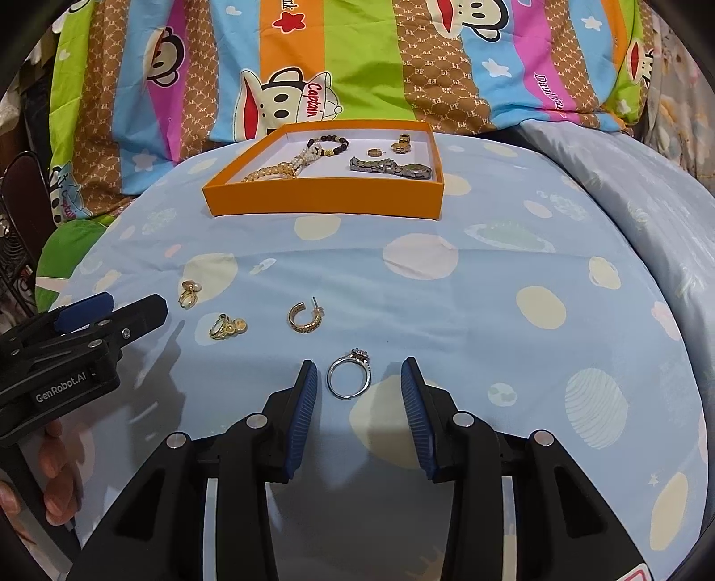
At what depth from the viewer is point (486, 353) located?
4.99 inches

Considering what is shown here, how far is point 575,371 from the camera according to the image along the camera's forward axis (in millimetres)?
112

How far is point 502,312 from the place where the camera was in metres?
0.142

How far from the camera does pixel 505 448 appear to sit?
6.7cm

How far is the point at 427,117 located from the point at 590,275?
415mm

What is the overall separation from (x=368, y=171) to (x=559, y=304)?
217mm

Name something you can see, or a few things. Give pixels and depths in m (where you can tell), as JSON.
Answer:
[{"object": "gold hoop earring", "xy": [304, 317]}, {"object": "metal watch", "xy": [393, 168], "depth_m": 0.254}, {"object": "gold chain", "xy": [268, 172]}, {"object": "orange tray", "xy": [322, 201], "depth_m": 0.206}, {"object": "silver ring", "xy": [350, 378]}, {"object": "bright striped cartoon blanket", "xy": [358, 67], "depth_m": 0.384}]

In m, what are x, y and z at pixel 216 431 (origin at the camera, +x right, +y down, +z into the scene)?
(-0.068, 0.063, 0.109)

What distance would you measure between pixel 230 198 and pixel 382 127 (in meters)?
0.233

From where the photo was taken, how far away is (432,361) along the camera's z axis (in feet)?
0.418

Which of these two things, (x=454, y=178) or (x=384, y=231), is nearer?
(x=384, y=231)

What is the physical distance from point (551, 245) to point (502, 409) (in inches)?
5.69

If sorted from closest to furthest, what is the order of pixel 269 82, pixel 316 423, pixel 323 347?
pixel 316 423 < pixel 323 347 < pixel 269 82

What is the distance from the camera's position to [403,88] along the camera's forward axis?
408 millimetres

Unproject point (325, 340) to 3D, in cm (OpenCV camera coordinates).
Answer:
(-1.7, 2.0, 13.9)

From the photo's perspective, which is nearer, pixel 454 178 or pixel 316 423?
pixel 316 423

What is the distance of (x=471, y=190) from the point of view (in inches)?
9.08

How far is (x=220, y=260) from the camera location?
18.9cm
